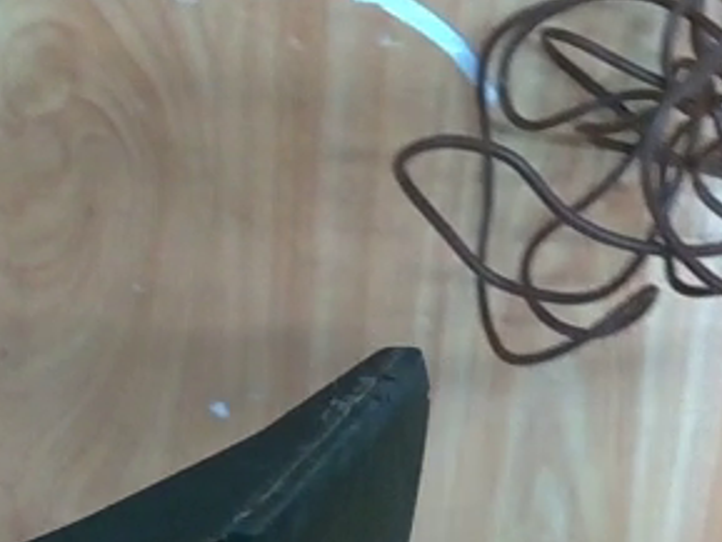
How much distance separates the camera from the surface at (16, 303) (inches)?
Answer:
7.4 inches.
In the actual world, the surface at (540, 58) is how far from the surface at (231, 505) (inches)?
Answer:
4.1 inches.
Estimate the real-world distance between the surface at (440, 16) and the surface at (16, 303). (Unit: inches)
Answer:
3.2 inches.
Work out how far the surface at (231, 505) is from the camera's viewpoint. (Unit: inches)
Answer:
3.8 inches.
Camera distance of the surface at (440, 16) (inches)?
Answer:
6.8 inches.
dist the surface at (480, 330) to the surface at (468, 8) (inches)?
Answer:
2.2 inches.
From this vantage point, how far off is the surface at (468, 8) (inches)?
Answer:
6.8 inches.
